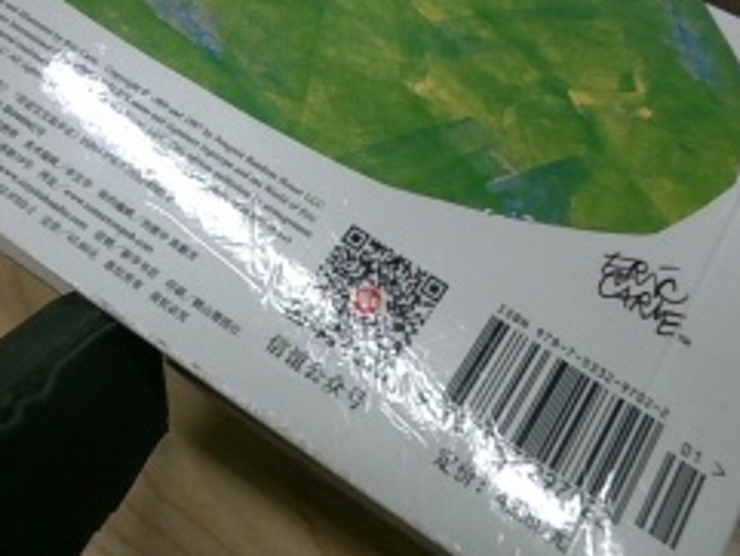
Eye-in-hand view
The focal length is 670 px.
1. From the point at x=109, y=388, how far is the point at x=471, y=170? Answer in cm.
Close to 5.8 cm.
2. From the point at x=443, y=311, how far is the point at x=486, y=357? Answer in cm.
Close to 0.9 cm.
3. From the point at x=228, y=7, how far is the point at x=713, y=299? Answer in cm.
Close to 8.2 cm.
